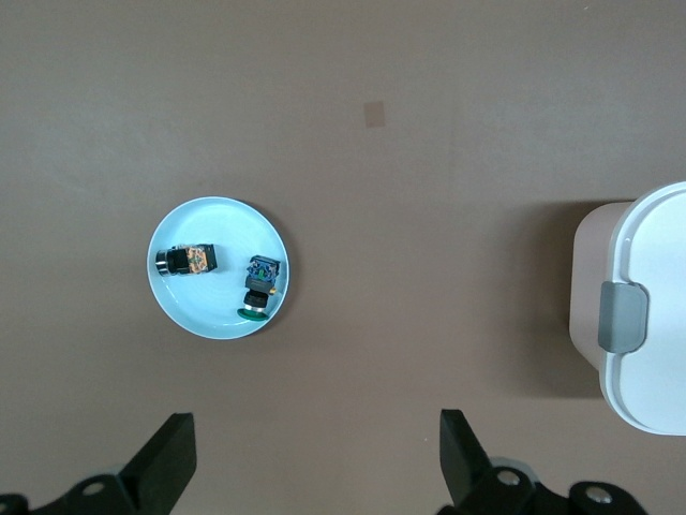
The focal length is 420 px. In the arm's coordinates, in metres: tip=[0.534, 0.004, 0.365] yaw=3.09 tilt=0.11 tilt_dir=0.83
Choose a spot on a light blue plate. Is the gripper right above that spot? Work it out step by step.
Light blue plate: at (204, 300)
Going straight down, the gripper lands at: (359, 259)
Offset right in the picture ~ -0.207 m
Offset up in the picture ~ -0.055 m
Picture right, in the arm's axes = (cos(yaw), sin(yaw)) = (cos(3.09), sin(3.09)) = (-0.999, 0.052)
Picture up, in the arm's axes = (-sin(yaw), cos(yaw)) = (-0.052, -0.999)
Move = offset right * picture right + offset up * picture up = -0.207 * (-0.999, 0.052) + (-0.055) * (-0.052, -0.999) = (0.210, 0.044) m
Goal = tip + move = (0.534, 0.004) + (0.210, 0.044) = (0.744, 0.048) m
Distance to move = sqrt(0.210**2 + 0.044**2) = 0.215 m
Lined up (within 0.02 m)? 0.215 >= 0.02, so no
